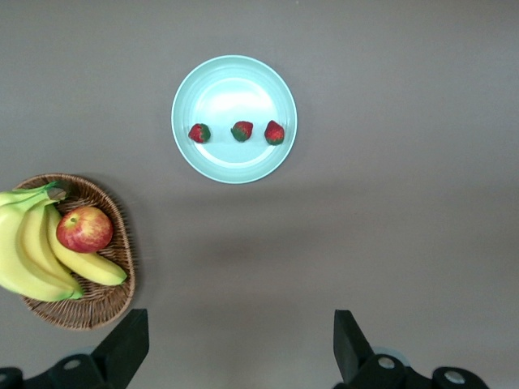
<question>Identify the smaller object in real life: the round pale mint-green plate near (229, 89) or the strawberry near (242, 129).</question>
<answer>The strawberry.</answer>
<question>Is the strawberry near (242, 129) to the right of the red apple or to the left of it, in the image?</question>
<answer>Right.</answer>
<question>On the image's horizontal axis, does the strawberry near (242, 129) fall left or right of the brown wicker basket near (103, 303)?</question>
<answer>Right.</answer>
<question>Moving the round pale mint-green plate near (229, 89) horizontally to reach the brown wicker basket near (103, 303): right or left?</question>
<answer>Left.</answer>
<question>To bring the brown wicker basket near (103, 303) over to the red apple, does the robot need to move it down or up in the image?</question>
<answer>Up.</answer>
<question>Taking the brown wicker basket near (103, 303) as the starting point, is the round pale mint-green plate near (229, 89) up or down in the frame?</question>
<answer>Up.</answer>
